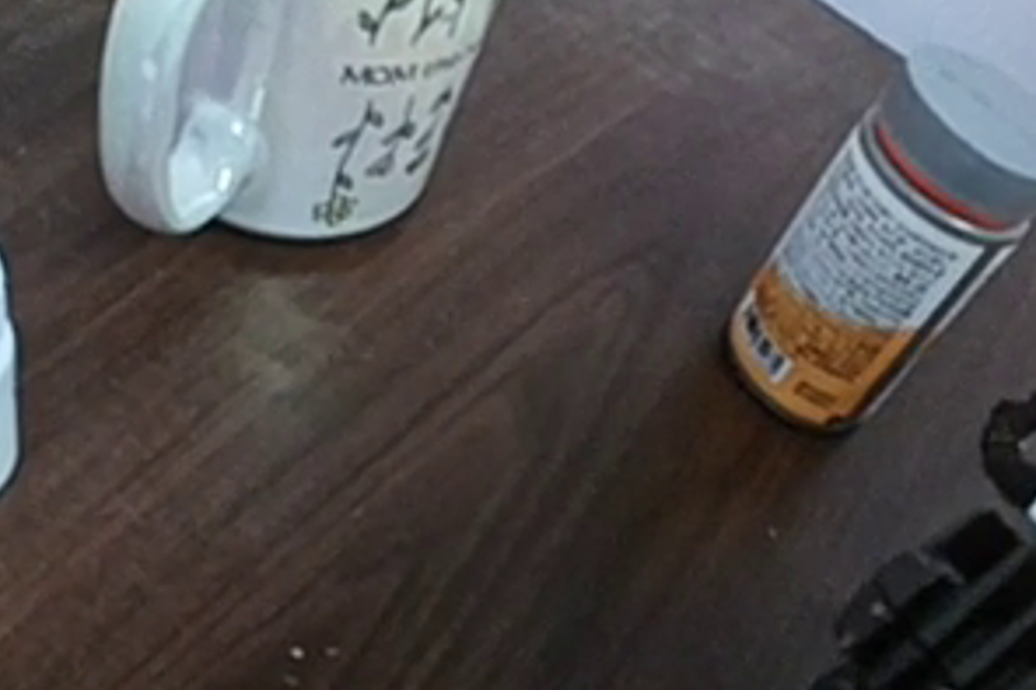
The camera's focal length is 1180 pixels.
### how wide would u say the grey-capped orange bottle at <943, 173> is
Round it. Reply in plain English.
Measured across, the grey-capped orange bottle at <943, 173> comes to 0.05 metres.

### Estimate how far from the lens the grey-capped orange bottle at <943, 173> is. Round it. Reply in plain English.
From where the picture was taken, the grey-capped orange bottle at <943, 173> is about 0.27 metres away.

### Checking: how far is the flowered mug at <299, 19> from my camera right now? Round it. Reply in plain English.
The flowered mug at <299, 19> has a depth from the camera of 0.25 metres.

